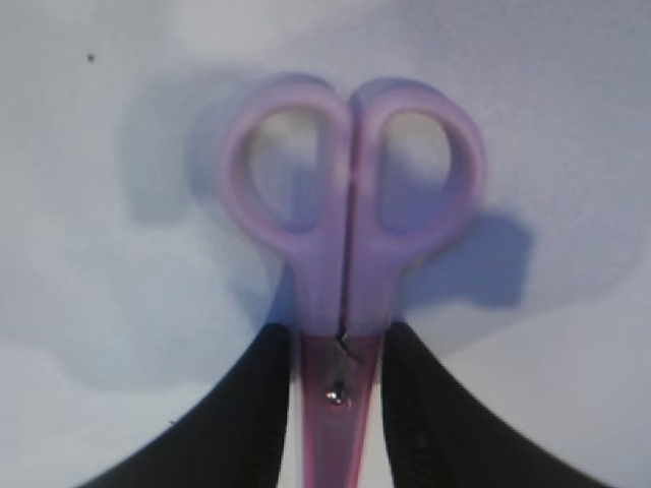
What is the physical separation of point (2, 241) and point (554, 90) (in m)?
0.12

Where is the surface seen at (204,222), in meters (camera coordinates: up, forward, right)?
(0.001, 0.107, -0.026)

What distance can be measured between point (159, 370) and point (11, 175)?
55 mm

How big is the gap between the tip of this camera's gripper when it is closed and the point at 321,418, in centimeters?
1.6

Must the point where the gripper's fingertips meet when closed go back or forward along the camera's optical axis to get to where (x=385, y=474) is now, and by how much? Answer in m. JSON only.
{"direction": "forward", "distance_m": 0.019}

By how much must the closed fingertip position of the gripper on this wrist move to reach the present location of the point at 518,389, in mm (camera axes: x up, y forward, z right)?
(-10, 8, 47)

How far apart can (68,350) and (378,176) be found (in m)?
0.08

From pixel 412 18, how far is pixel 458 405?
6.8 cm

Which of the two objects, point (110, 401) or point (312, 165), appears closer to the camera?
point (312, 165)

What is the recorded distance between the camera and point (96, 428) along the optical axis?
0.425 ft

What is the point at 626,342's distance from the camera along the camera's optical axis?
0.12m

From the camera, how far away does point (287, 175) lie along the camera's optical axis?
0.10m

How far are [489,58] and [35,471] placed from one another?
152mm

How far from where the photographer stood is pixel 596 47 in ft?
0.31

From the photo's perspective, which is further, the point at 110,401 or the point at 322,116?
the point at 110,401

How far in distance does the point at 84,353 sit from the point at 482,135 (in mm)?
103

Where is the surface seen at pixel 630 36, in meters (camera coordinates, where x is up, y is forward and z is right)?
(0.036, 0.094, 0.056)

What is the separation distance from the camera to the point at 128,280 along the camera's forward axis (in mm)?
112

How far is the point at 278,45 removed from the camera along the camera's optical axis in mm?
92

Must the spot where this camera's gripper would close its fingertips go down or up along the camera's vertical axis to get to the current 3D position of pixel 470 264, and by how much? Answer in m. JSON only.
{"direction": "up", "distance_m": 0.023}

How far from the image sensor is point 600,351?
0.12m

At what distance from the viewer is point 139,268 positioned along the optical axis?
0.11 meters

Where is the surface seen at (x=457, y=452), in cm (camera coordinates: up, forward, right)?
(-3.1, 6.9, 1.8)

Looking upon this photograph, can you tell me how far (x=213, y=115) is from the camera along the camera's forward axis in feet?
0.32

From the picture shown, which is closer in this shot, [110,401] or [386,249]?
[386,249]
